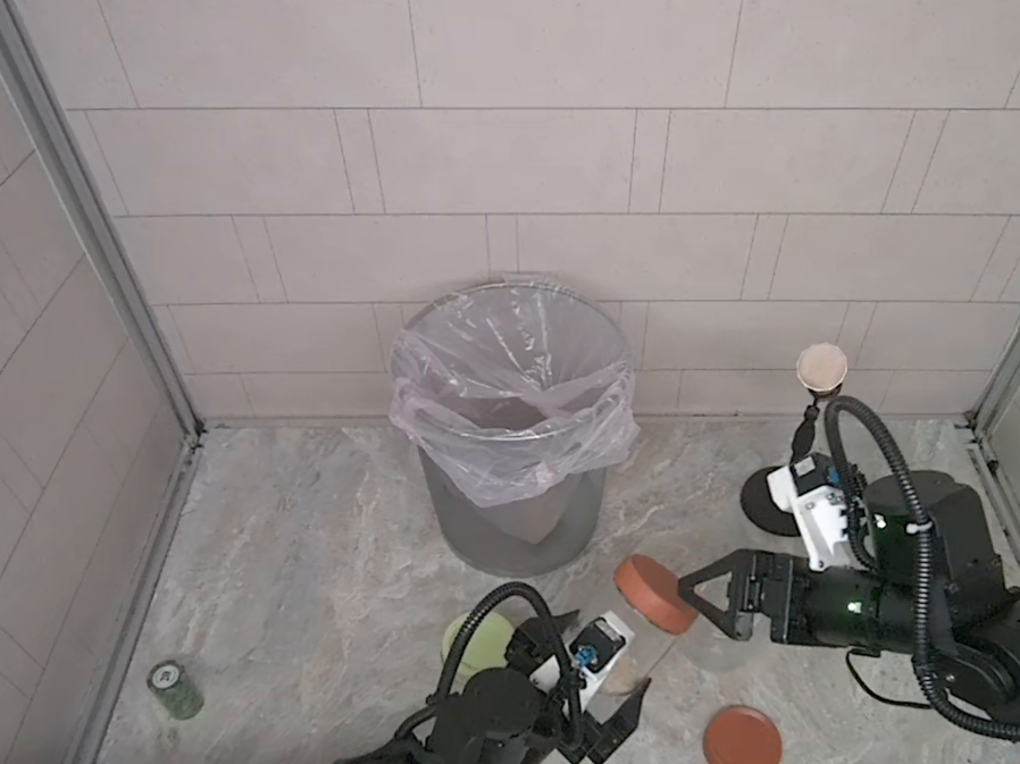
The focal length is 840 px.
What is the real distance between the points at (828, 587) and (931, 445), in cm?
70.3
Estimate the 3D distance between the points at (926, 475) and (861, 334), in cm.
66.5
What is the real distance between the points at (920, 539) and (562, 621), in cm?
33.7
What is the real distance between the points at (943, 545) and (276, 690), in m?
0.731
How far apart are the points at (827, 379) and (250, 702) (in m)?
0.716
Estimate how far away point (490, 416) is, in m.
1.102
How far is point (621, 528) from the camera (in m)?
1.109
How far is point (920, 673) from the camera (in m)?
0.508
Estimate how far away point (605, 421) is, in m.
0.872
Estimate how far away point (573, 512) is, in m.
1.092
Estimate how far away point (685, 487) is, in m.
1.155
